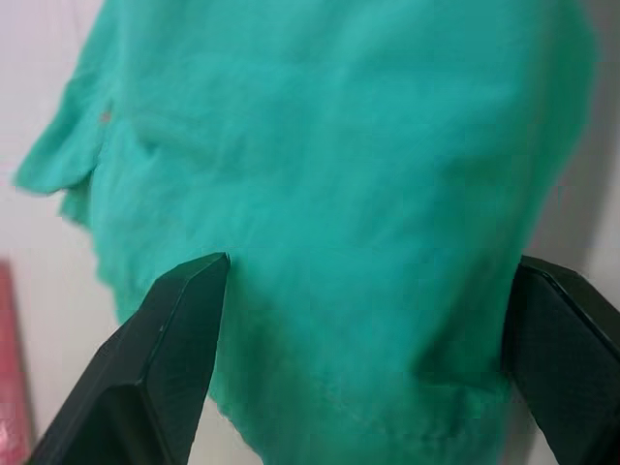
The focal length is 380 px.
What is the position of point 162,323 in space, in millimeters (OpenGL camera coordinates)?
(-25, -15, -65)

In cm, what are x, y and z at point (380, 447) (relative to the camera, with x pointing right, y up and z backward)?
(1.5, -4.4, -7.9)

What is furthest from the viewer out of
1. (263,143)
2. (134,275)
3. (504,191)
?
(134,275)

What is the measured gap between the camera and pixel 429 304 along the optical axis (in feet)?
0.236

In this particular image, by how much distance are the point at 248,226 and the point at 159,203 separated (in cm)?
4.3

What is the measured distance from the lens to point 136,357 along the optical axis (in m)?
0.060

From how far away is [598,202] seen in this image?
78mm

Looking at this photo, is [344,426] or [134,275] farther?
[134,275]

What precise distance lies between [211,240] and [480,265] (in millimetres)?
71

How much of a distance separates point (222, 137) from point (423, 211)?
0.061 metres

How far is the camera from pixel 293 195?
9.2 cm

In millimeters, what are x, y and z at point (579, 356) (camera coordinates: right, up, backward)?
(47, -21, -65)

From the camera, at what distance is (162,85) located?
0.119 meters

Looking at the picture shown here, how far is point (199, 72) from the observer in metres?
0.108

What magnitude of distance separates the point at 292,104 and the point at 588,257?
0.074 meters

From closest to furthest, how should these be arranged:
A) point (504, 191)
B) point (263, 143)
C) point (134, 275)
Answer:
point (504, 191) < point (263, 143) < point (134, 275)

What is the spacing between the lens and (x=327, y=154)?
0.082 m

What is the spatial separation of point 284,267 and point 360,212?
0.084 ft

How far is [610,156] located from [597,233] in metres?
0.016

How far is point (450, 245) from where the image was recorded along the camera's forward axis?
7.0 cm

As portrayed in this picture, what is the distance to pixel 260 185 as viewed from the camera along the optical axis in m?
0.099

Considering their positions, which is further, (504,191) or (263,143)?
(263,143)
